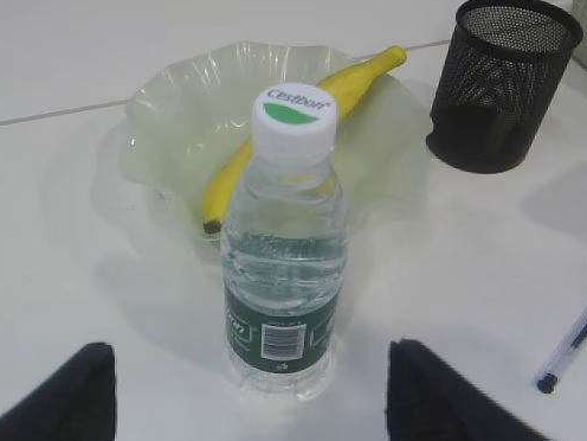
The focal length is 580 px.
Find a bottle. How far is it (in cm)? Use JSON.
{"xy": [283, 229], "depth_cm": 24.0}
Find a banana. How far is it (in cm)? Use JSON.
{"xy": [349, 82], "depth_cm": 43.1}
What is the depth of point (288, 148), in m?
0.212
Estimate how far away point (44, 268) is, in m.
0.389
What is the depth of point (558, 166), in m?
0.455
